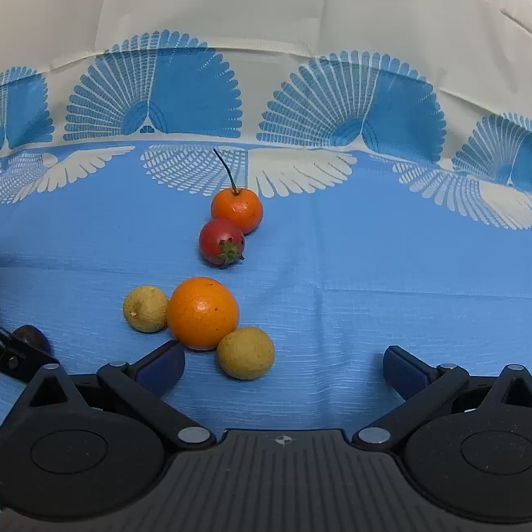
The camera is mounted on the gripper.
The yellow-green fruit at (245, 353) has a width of 27mm.
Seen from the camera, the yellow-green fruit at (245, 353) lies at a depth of 131mm.
